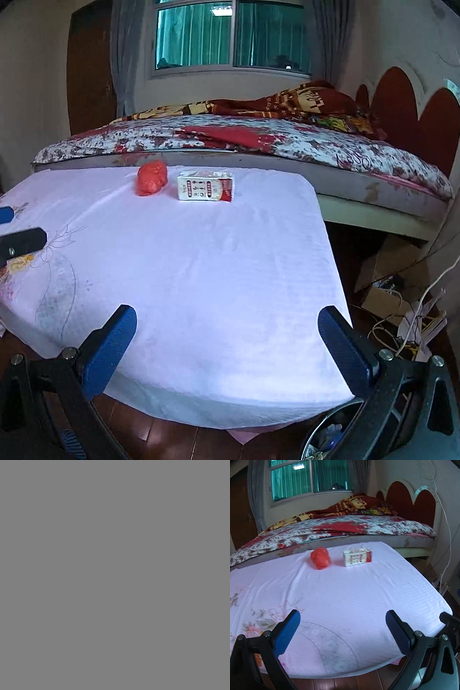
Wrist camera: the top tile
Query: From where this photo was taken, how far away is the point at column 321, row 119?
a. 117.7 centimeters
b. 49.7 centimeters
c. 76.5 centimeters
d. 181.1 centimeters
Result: a.
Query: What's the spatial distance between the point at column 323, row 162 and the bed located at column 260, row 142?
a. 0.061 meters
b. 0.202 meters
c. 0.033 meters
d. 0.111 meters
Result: b.
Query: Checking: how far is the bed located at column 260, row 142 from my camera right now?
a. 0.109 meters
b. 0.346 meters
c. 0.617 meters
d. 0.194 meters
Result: c.
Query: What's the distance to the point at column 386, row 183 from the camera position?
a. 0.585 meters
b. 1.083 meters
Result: a.
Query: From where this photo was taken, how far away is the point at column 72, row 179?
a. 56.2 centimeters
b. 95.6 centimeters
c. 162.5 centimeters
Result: a.
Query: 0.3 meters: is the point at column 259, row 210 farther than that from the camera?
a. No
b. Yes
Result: b.
